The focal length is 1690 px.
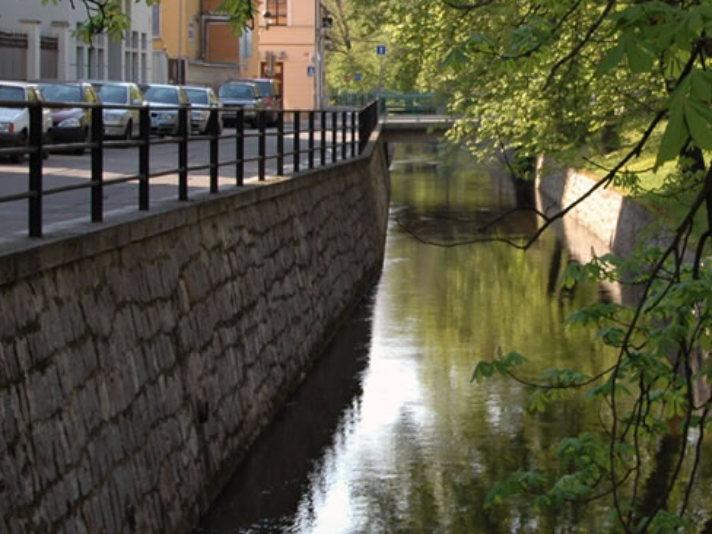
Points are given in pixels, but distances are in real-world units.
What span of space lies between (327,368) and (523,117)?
6.22 metres

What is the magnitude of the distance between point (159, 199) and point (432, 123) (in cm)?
4089

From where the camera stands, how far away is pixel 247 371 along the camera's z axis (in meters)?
16.8

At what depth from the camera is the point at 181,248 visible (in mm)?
14515

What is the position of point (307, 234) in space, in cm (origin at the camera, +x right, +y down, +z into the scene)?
(-64, -44, 2274)

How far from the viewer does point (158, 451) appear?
12.6 meters

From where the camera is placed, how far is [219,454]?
14897 mm

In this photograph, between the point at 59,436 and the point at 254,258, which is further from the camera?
the point at 254,258

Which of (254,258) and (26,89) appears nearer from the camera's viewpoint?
(254,258)

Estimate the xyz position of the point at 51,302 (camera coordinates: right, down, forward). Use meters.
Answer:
(-1.80, 0.20, 10.36)

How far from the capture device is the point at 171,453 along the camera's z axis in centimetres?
1303

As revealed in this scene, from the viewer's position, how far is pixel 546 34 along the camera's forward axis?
6419 millimetres

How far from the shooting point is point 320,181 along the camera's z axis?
25.2 meters

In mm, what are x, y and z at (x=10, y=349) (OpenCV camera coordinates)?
(-1845, 434, 9409)

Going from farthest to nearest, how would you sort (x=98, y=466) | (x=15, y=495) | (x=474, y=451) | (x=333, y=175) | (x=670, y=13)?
(x=333, y=175), (x=474, y=451), (x=98, y=466), (x=15, y=495), (x=670, y=13)

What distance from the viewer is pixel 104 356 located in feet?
37.4

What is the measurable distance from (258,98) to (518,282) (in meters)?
28.9

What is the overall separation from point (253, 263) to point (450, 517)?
4707 mm

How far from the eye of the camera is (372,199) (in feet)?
119

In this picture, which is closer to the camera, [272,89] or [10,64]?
[10,64]

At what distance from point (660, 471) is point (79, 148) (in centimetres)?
646

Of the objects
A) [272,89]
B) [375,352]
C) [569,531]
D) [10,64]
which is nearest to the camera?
[569,531]

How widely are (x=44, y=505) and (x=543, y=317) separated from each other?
17.7 m
